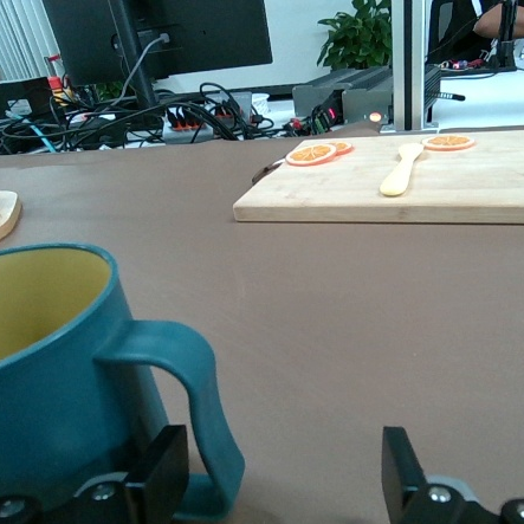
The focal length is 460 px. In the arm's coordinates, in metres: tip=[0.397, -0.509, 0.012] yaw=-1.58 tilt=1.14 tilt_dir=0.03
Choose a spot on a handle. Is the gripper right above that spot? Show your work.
Handle: at (168, 345)
Spot straight below the gripper: (291, 500)
Error right in the picture ≈ -0.023 m
Error up in the picture ≈ -0.009 m, ignoring height (the point only appears above the landing spot because of the viewpoint)
Picture right, in the arm's axes = (cos(yaw), sin(yaw)) = (cos(-1.58), sin(-1.58)) = (-0.009, -1.000)
Picture up, in the arm's axes = (-sin(yaw), cos(yaw)) = (1.000, -0.009)
Move = error right · picture right + error up · picture up = -0.023 · (-0.009, -1.000) + (-0.009) · (1.000, -0.009) = (-0.009, 0.023) m
New position = tip + move = (0.397, -0.509) + (-0.009, 0.023) = (0.388, -0.486) m
Length of the move = √((-0.009)² + 0.023²) = 0.025 m
Lined up (within 0.02 m)? 0.025 ≥ 0.02, so no
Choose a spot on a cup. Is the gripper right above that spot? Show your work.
Cup: at (46, 402)
Spot straight below the gripper: (291, 500)
Error right in the picture ≈ -0.051 m
Error up in the picture ≈ -0.026 m, ignoring height (the point only appears above the landing spot because of the viewpoint)
Picture right, in the arm's axes = (cos(yaw), sin(yaw)) = (cos(-1.58), sin(-1.58)) = (-0.009, -1.000)
Picture up, in the arm's axes = (-sin(yaw), cos(yaw)) = (1.000, -0.009)
Move = error right · picture right + error up · picture up = -0.051 · (-0.009, -1.000) + (-0.026) · (1.000, -0.009) = (-0.026, 0.051) m
New position = tip + move = (0.397, -0.509) + (-0.026, 0.051) = (0.371, -0.458) m
Length of the move = √((-0.026)² + 0.051²) = 0.057 m
Lined up (within 0.02 m)? 0.057 ≥ 0.02, so no
